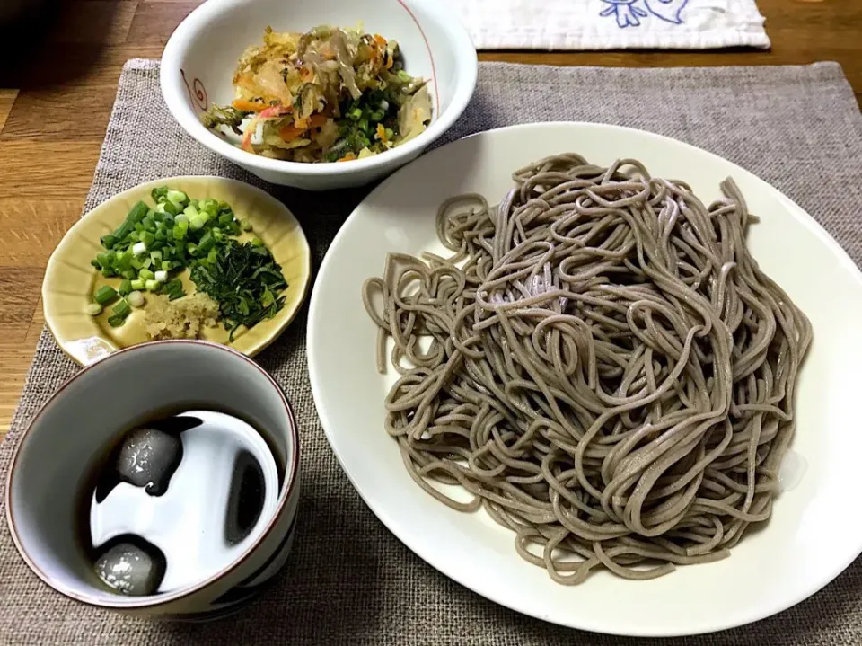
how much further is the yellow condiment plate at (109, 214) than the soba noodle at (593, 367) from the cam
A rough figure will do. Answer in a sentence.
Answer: Subtracting the depth of the soba noodle at (593, 367) from that of the yellow condiment plate at (109, 214) gives 47 millimetres.
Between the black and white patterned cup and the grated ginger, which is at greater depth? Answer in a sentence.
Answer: Of the black and white patterned cup and the grated ginger, the one sitting further away is the grated ginger.
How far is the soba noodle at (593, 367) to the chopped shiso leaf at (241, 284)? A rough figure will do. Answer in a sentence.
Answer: The chopped shiso leaf at (241, 284) lies at a distance from the soba noodle at (593, 367) of about 141 millimetres.
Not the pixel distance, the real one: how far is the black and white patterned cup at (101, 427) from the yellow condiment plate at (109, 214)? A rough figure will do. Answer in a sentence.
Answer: The actual distance between the black and white patterned cup at (101, 427) and the yellow condiment plate at (109, 214) is close to 129 millimetres.
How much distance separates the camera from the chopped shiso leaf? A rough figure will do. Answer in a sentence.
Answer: Looking through the camera, the chopped shiso leaf is about 308 millimetres away.
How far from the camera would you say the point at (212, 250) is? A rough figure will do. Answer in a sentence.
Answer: The point at (212, 250) has a depth from the camera of 321 millimetres.
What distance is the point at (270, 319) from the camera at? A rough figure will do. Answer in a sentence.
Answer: Measured from the camera, the point at (270, 319) is 304 millimetres away.
